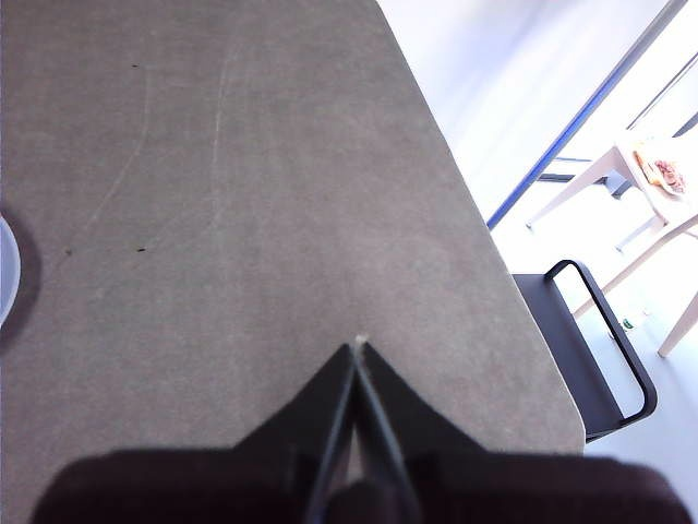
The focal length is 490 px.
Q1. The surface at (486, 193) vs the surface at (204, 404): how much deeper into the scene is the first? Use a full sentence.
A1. Relative to the surface at (204, 404), the surface at (486, 193) is further back by 105.5 cm.

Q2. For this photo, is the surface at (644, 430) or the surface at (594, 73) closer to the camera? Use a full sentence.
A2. Out of the surface at (644, 430) and the surface at (594, 73), closest to the camera is the surface at (594, 73).

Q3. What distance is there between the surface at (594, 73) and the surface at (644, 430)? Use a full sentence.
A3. The estimated distance from the surface at (644, 430) to the surface at (594, 73) is 124.7 cm.

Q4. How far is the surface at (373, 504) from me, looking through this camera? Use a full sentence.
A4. The z-distance from the camera to the surface at (373, 504) is 10.0 cm.

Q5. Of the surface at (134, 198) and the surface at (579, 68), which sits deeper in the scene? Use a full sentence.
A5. Of the pair the surface at (134, 198) and the surface at (579, 68), the one farther out is the surface at (579, 68).

